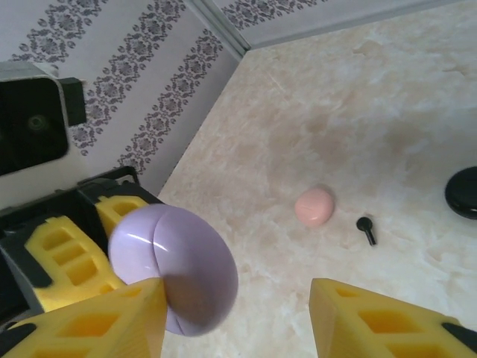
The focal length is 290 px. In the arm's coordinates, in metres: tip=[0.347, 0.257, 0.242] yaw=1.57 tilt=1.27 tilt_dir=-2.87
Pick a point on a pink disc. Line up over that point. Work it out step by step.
Pink disc: pixel (314, 206)
Going straight down, the gripper lands at: (240, 292)
Error right in the image ≈ -0.058 m (as if seen from straight overhead; perspective puts the point's pixel right of the landing spot)
Error up in the image ≈ 0.175 m
Image right, in the arm's axes = (cos(yaw), sin(yaw)) = (cos(1.57), sin(1.57)) = (0.001, 1.000)
Image up, in the arm's axes = (-sin(yaw), cos(yaw)) = (-1.000, 0.001)
Move = error right × image right + error up × image up = -0.058 × (0.001, 1.000) + 0.175 × (-1.000, 0.001) = (-0.175, -0.058) m
Goal = tip + move = (0.347, 0.257) + (-0.175, -0.058) = (0.172, 0.199) m
Distance to move = √((-0.175)² + (-0.058)²) = 0.184 m
Lined up before moving (within 0.02 m)? 0.184 ≥ 0.02, so no
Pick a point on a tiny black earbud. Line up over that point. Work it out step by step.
Tiny black earbud: pixel (365, 230)
Going straight down, the gripper lands at: (240, 292)
Error right in the image ≈ -0.012 m (as if seen from straight overhead; perspective puts the point's pixel right of the landing spot)
Error up in the image ≈ 0.127 m
Image right, in the arm's axes = (cos(yaw), sin(yaw)) = (cos(1.57), sin(1.57)) = (0.001, 1.000)
Image up, in the arm's axes = (-sin(yaw), cos(yaw)) = (-1.000, 0.001)
Move = error right × image right + error up × image up = -0.012 × (0.001, 1.000) + 0.127 × (-1.000, 0.001) = (-0.127, -0.012) m
Goal = tip + move = (0.347, 0.257) + (-0.127, -0.012) = (0.220, 0.245) m
Distance to move = √((-0.127)² + (-0.012)²) = 0.128 m
Lined up before moving (within 0.02 m)? 0.128 ≥ 0.02, so no
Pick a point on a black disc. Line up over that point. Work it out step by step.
Black disc: pixel (463, 192)
Going straight down, the gripper lands at: (240, 292)
Error right in the image ≈ 0.081 m
Error up in the image ≈ 0.123 m
Image right, in the arm's axes = (cos(yaw), sin(yaw)) = (cos(1.57), sin(1.57)) = (0.001, 1.000)
Image up, in the arm's axes = (-sin(yaw), cos(yaw)) = (-1.000, 0.001)
Move = error right × image right + error up × image up = 0.081 × (0.001, 1.000) + 0.123 × (-1.000, 0.001) = (-0.123, 0.081) m
Goal = tip + move = (0.347, 0.257) + (-0.123, 0.081) = (0.224, 0.338) m
Distance to move = √((-0.123)² + 0.081²) = 0.147 m
Lined up before moving (within 0.02 m)? 0.147 ≥ 0.02, so no
